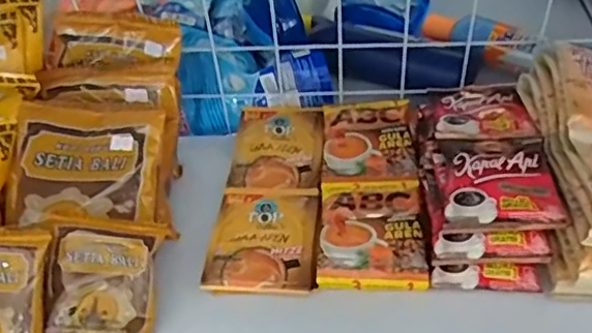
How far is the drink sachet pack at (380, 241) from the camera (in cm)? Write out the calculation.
Edge pixels: (318, 239), (426, 238)
Actual size ≈ 9.1 cm
Size in pixels = √((426 - 318)² + (239 - 238)²) = 108 px
Focal length ≈ 600 px
Distance from the camera = focal length · actual size / size in pixels = 600 · 9.1 / 108 = 50.6 cm
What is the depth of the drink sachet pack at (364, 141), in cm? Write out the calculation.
Edge pixels: (323, 147), (414, 147)
Actual size ≈ 8.8 cm
Size in pixels = 414 - 323 = 91 px
Distance from the camera = focal length · actual size / size in pixels = 600 · 8.8 / 91 = 58.0 cm
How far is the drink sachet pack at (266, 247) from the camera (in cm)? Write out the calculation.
Edge pixels: (206, 250), (316, 250)
Actual size ≈ 9.5 cm
Size in pixels = 316 - 206 = 110 px
Distance from the camera = focal length · actual size / size in pixels = 600 · 9.5 / 110 = 51.8 cm
